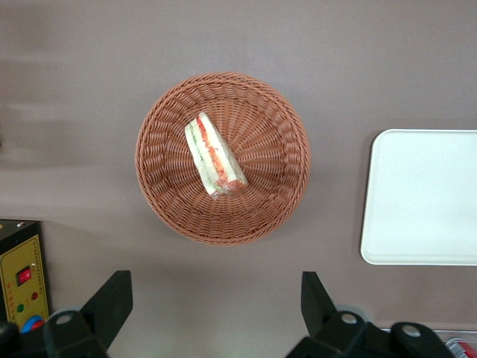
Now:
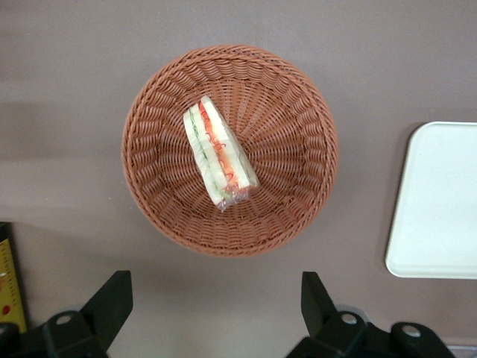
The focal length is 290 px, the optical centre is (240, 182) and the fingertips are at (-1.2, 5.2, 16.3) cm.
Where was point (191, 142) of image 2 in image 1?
[191, 149]
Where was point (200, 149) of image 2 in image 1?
[198, 153]
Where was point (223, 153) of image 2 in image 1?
[215, 155]
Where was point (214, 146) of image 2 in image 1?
[208, 150]
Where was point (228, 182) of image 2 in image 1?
[219, 177]
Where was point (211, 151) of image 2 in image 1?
[206, 154]
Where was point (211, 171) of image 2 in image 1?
[206, 169]
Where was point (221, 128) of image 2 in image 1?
[215, 136]
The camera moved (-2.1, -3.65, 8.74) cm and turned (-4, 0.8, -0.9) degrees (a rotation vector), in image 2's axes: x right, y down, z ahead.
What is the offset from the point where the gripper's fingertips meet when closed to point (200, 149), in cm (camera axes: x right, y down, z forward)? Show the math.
Match in image 1: (198, 153)
Lens distortion: small
Without the rotation = (198, 153) rotated by (4, -0.8, 0.9) degrees = (194, 132)
Disparity in y = 132 - 149 = -17 px
Pixels from centre = 132 - 182 = -50 px
Depth = (focal length · move down - pixels from centre · move ahead) / disparity = (290 · (-3.65) - (-50) · 8.74) / (-17) = (-1058.5 - (-437)) / (-17) = -621.5 / (-17) = 36.6 cm
Right of the camera = (x - centre x) · depth / focal length = (200 - 240) · 36.6 / 290 = -5.0 cm
Down from the camera = (y - centre y) · depth / focal length = (149 - 182) · 36.6 / 290 = -4.2 cm
From the fingertips = (right, down, depth) - fingertips = (-5.0, -4.2, 36.6) - (-1.2, 5.2, 16.3) = (-3.8, -9.4, 20.3) cm
Is that point where the fingertips would close? no
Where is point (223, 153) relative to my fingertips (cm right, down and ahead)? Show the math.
Match in image 1: (215, 155)
Lens distortion: small
Without the rotation = (215, 155) rotated by (4, -0.8, 0.9) degrees = (211, 134)
Disparity in y = 134 - 153 = -19 px
Pixels from centre = 134 - 182 = -48 px
Depth = (focal length · move down - pixels from centre · move ahead) / disparity = (290 · (-3.65) - (-48) · 8.74) / (-19) = (-1058.5 - (-419.52)) / (-19) = -638.98 / (-19) = 33.6 cm
Right of the camera = (x - centre x) · depth / focal length = (223 - 240) · 33.6 / 290 = -2.0 cm
Down from the camera = (y - centre y) · depth / focal length = (153 - 182) · 33.6 / 290 = -3.4 cm
From the fingertips = (right, down, depth) - fingertips = (-2.0, -3.4, 33.6) - (-1.2, 5.2, 16.3) = (-0.8, -8.6, 17.3) cm
Is that point where the fingertips would close? no
